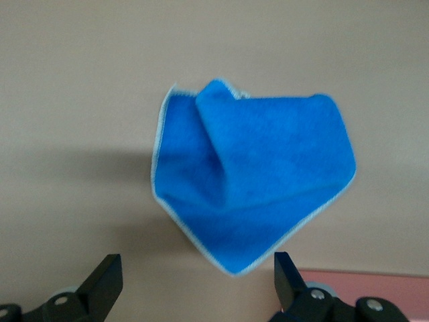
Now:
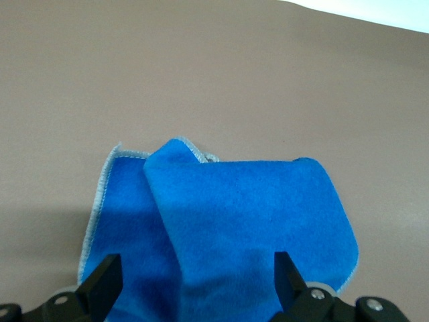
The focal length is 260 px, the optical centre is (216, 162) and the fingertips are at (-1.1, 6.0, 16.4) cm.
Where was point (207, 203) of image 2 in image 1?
[243, 129]
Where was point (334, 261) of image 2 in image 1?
[334, 173]
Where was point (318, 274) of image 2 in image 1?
[321, 182]
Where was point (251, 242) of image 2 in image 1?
[273, 157]
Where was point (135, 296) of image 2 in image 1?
[192, 191]
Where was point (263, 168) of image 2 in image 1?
[285, 103]
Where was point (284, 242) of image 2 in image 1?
[298, 158]
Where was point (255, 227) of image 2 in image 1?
[276, 146]
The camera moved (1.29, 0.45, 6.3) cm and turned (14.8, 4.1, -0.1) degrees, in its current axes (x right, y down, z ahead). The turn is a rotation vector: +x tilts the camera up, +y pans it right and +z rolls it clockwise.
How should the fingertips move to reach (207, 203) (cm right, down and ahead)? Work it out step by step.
Match in image 1: (243, 129)
Lens distortion: small
Without the rotation = (243, 129) rotated by (-14.8, -4.1, 0.1) degrees = (224, 197)
Disparity in x = 224 - 207 = 17 px
Pixels from centre = 224 - 216 = 8 px
Depth = (focal length · move right - pixels from centre · move ahead) / disparity = (260 · 1.29 - 8 · 6.3) / 17 = (335.4 - 50.4) / 17 = 285 / 17 = 16.8 cm
Right of the camera = (x - centre x) · depth / focal length = (207 - 216) · 16.8 / 260 = -0.6 cm
Down from the camera = (y - centre y) · depth / focal length = (203 - 162) · 16.8 / 260 = 2.6 cm
Offset = (right, down, depth) - fingertips = (-0.6, 2.6, 16.8) - (-1.1, 6.0, 16.4) = (0.5, -3.4, 0.4) cm
Between the fingers? no
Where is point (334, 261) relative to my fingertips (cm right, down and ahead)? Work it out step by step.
Match in image 1: (334, 173)
Lens distortion: small
Without the rotation = (334, 173) rotated by (-14.8, -4.1, 0.1) degrees = (317, 241)
Disparity in y = 241 - 261 = -20 px
Pixels from centre = 241 - 162 = 79 px
Depth = (focal length · move down - pixels from centre · move ahead) / disparity = (260 · 0.45 - 79 · 6.3) / (-20) = (117 - 497.7) / (-20) = -380.7 / (-20) = 19.0 cm
Right of the camera ≈ 8.8 cm
Down from the camera ≈ 7.4 cm
Offset = (right, down, depth) - fingertips = (8.8, 7.4, 19.0) - (-1.1, 6.0, 16.4) = (9.9, 1.4, 2.6) cm
Between the fingers? no
